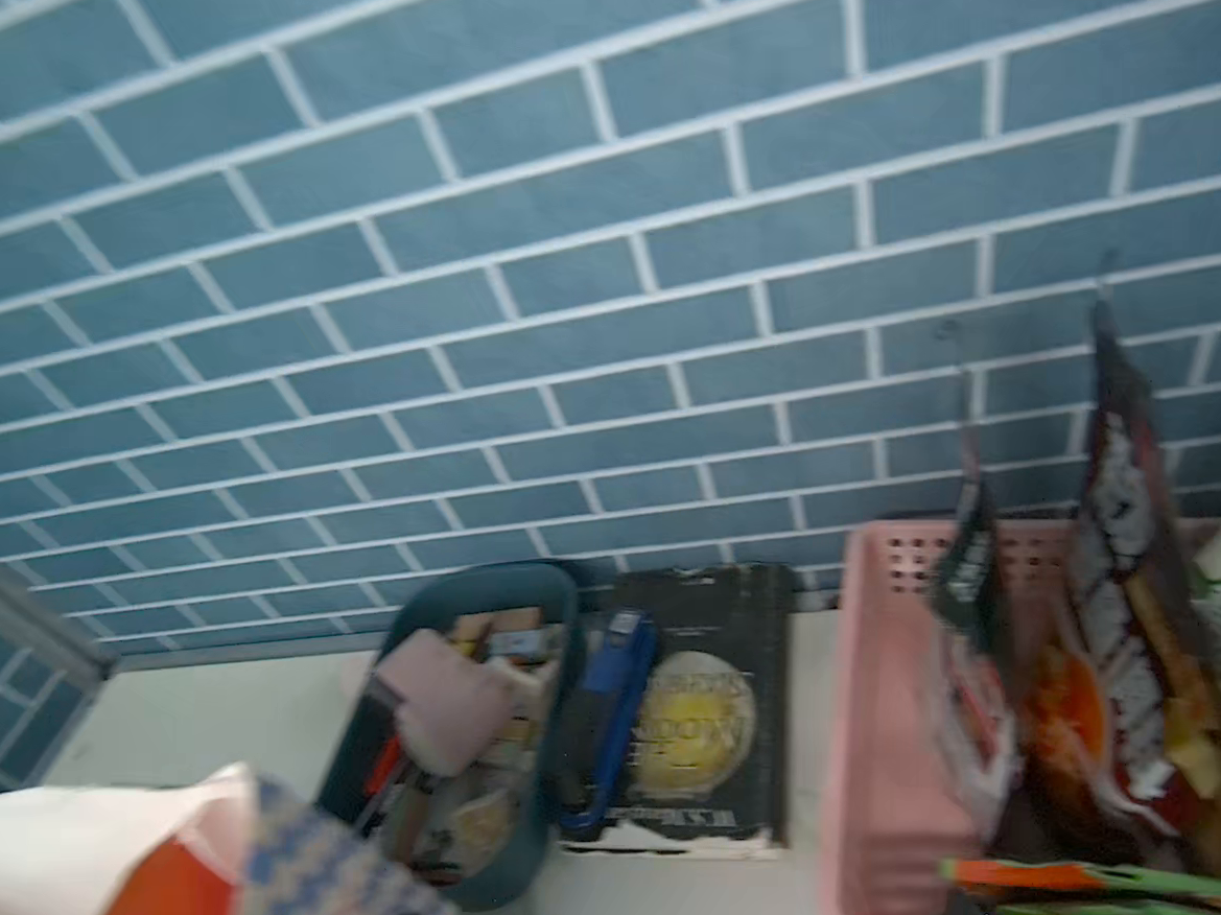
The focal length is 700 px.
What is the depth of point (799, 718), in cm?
50.9
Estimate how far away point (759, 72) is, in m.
0.341
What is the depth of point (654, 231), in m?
0.402
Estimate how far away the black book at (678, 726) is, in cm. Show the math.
Actual span ≈ 21.5 cm
Edge pixels: (674, 853), (683, 571)
Apparent span = √((683 − 674)² + (853 − 571)²) = 282 px
Depth = focal length × actual span / apparent span = 700 × 21.5 / 282 = 53.4 cm
